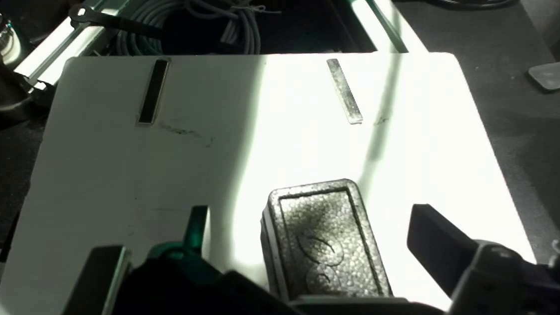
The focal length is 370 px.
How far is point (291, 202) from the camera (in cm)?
19.7
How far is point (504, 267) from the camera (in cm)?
11.0
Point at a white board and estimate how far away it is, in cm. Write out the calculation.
Position in the image: (101, 165)
Endpoints: (25, 200), (498, 165)
Size in pixels = √((498 − 25)² + (200 − 165)²) = 474 px
Real size ≈ 30.1 cm
Distance from the camera = focal length × real size ÷ size in pixels = 370 × 30.1 ÷ 474 = 23.5 cm
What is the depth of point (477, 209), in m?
0.221
